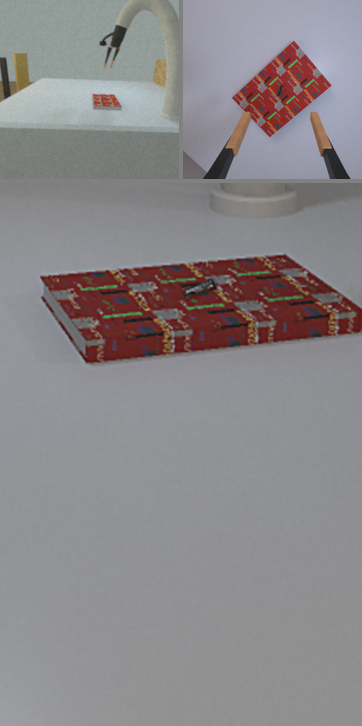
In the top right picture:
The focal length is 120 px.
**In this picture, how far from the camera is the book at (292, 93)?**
30.6 centimetres

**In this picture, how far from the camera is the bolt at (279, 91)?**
30.3 centimetres

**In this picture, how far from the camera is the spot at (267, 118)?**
32.3 centimetres

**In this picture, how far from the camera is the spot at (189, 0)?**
32.0 centimetres

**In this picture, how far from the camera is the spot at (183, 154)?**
54.4 centimetres

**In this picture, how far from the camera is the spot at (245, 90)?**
31.9 centimetres

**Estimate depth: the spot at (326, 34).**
29.4 centimetres

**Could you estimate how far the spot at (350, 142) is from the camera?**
32.7 centimetres

